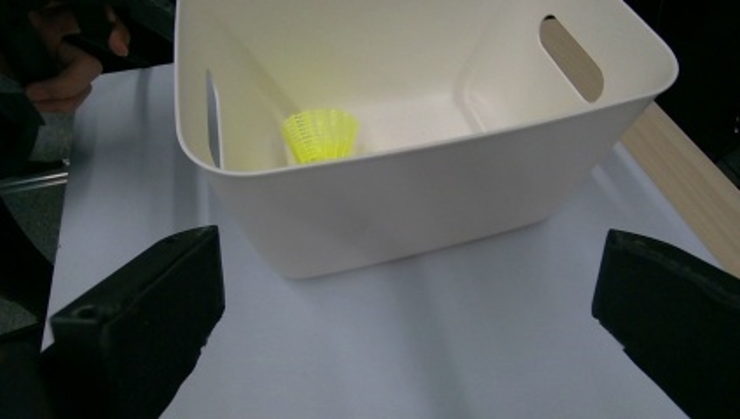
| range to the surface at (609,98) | 25 cm. |
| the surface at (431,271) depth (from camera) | 29 cm. |
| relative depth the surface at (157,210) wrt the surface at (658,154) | -6 cm. |
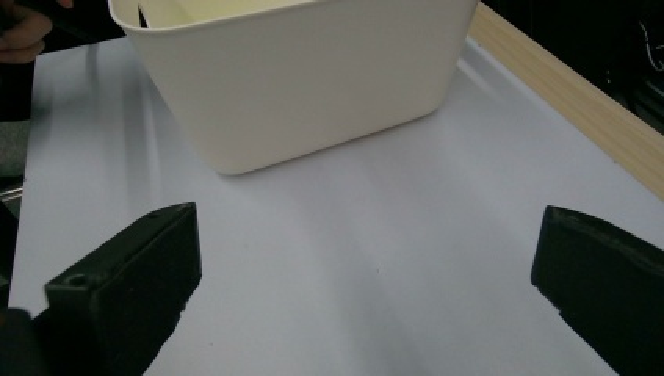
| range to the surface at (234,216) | 29 cm. |
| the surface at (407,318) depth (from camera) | 23 cm. |
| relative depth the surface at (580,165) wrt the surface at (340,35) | 9 cm. |
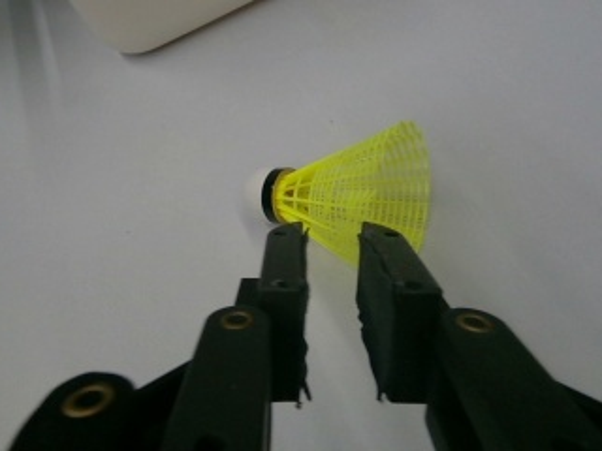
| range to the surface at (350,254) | 16 cm. |
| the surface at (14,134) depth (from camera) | 27 cm. |
